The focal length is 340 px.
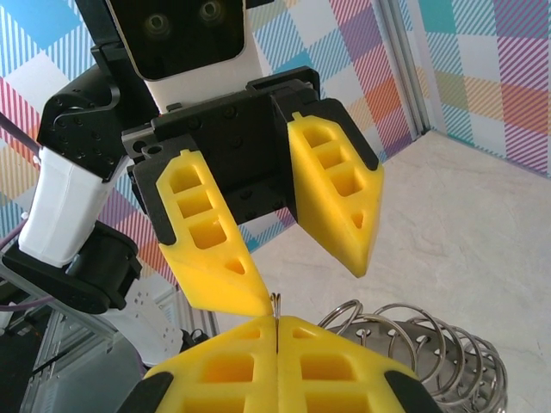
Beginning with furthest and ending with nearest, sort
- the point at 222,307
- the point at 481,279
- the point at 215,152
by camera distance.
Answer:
1. the point at 481,279
2. the point at 215,152
3. the point at 222,307

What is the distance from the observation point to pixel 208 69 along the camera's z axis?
0.14 metres

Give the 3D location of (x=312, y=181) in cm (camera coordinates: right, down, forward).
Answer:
(1.6, -1.0, 13.3)

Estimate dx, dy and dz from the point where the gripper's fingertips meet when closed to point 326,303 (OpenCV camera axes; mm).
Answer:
(107, 152, 568)

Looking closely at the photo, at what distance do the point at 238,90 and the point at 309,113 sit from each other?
36 millimetres

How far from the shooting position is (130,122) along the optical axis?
9.04 inches

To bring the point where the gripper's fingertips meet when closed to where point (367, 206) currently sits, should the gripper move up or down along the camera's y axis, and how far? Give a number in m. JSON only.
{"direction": "up", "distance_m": 0.035}

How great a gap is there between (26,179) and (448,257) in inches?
32.96

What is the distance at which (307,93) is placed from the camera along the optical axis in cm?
14.7

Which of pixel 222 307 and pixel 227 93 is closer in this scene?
pixel 222 307

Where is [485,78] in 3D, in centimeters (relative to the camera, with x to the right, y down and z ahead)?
(40.6, -24.4, 63.4)

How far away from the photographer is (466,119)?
0.75m

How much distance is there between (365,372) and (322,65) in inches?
31.18

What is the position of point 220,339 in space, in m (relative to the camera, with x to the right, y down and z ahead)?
(-0.012, 0.030, 0.077)

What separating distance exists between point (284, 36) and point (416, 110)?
0.41m

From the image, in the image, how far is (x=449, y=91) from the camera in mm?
748

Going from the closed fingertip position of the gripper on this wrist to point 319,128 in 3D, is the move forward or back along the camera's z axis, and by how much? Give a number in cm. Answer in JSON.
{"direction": "forward", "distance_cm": 4.4}

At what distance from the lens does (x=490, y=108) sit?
2.197 feet

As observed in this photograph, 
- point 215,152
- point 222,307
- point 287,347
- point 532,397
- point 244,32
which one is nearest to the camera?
point 287,347

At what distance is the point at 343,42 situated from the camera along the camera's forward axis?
0.75 m

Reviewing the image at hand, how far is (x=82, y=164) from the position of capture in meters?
0.27

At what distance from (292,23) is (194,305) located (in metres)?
0.72

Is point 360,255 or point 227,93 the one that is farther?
point 227,93

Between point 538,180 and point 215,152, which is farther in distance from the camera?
point 538,180

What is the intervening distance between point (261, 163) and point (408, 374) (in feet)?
0.40

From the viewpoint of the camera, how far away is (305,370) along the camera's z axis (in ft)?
0.23

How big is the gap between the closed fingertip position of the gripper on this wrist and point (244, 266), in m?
0.02
